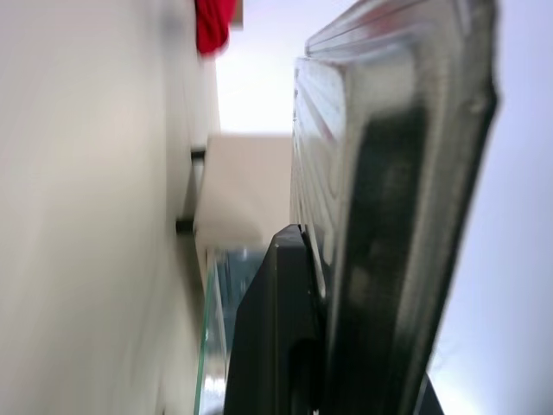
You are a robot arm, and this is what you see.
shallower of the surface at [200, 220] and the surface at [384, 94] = the surface at [384, 94]
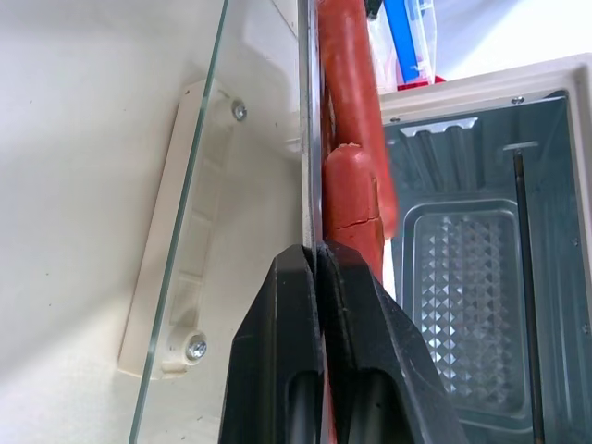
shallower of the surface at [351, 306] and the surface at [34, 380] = the surface at [351, 306]
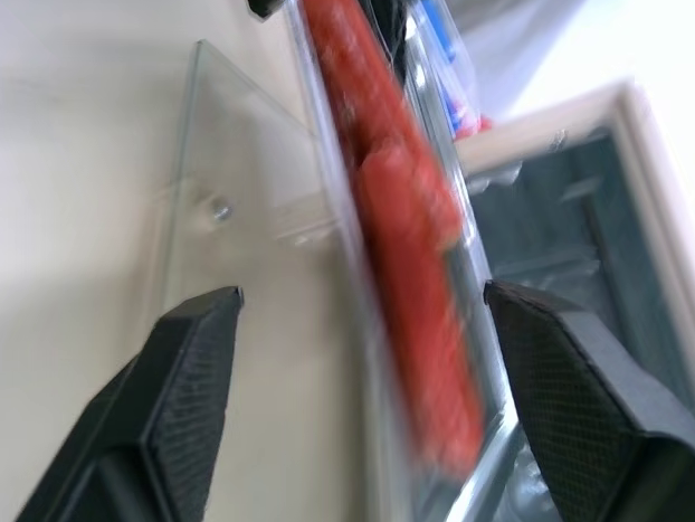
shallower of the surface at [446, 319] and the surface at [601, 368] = the surface at [601, 368]
